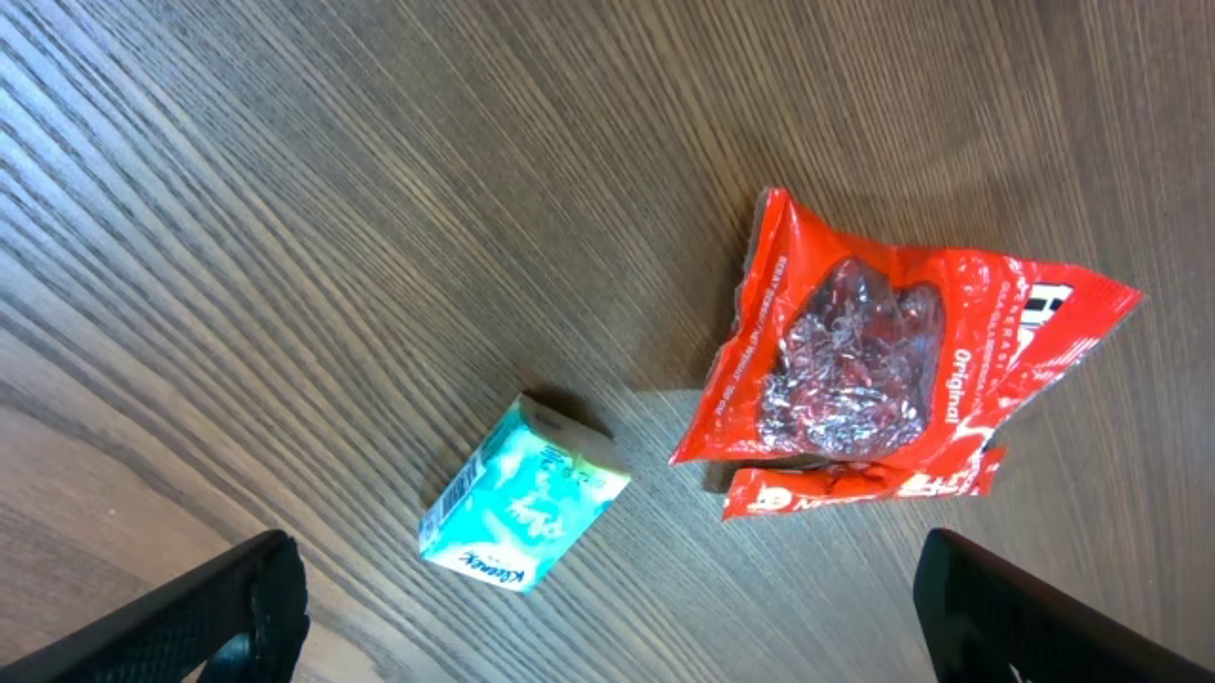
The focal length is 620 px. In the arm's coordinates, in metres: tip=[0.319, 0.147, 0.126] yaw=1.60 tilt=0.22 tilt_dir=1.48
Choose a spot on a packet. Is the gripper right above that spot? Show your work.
Packet: pixel (897, 342)
Where the gripper would land: (522, 258)
Gap right in the picture ≈ 0.132 m
Gap up in the picture ≈ -0.030 m
Picture right, in the arm's axes = (cos(yaw), sin(yaw)) = (cos(1.60), sin(1.60)) = (-0.029, 1.000)
Picture up, in the arm's axes = (-sin(yaw), cos(yaw)) = (-1.000, -0.029)
Move = gap right × picture right + gap up × picture up = 0.132 × (-0.029, 1.000) + (-0.030) × (-1.000, -0.029) = (0.026, 0.133) m
Goal = tip + move = (0.319, 0.147) + (0.026, 0.133) = (0.345, 0.280) m
Distance to move = √(0.026² + 0.133²) = 0.136 m
Lined up (within 0.02 m)? 0.136 ≥ 0.02, so no
